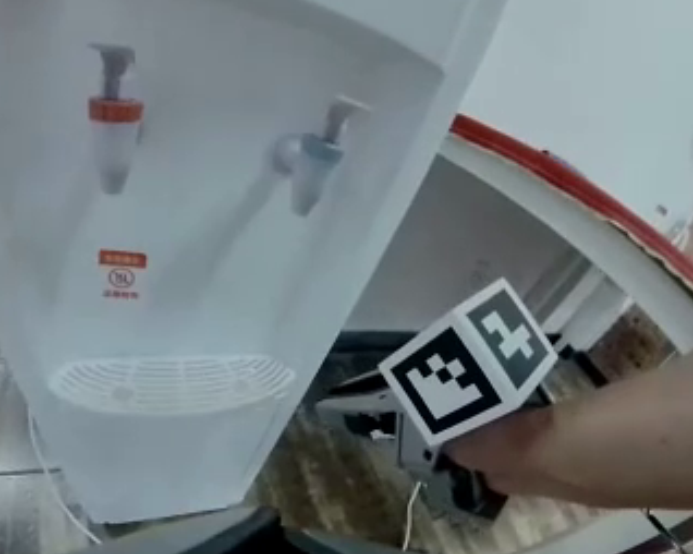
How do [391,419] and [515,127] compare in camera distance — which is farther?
[515,127]

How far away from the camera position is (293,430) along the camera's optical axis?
0.771m

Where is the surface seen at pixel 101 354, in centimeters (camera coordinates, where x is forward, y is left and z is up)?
(23.5, 21.6, -5.9)

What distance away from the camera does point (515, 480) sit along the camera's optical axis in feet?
0.611

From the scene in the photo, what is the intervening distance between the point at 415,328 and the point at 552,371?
49.37 inches

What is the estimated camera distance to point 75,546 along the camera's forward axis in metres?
0.322

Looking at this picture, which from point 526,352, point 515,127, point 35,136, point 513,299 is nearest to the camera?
point 35,136

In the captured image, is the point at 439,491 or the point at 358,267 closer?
the point at 439,491

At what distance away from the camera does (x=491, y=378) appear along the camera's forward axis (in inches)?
6.83

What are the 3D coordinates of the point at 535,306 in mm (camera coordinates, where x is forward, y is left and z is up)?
(1540, -903, -104)

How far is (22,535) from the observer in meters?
0.283

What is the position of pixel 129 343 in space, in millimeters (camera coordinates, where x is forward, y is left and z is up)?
(246, 190, -51)

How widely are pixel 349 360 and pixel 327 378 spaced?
0.130 meters

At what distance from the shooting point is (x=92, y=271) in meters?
0.199

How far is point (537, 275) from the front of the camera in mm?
1437

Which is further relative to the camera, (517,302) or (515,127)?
(515,127)

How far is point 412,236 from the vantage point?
941mm

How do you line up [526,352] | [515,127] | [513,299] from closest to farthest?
[526,352] < [513,299] < [515,127]

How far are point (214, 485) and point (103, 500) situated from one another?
18.4cm

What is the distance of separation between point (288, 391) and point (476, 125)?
1.595 feet

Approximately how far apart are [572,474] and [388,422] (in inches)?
5.23

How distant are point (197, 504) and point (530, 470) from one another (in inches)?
21.93

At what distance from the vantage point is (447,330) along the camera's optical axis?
0.617ft
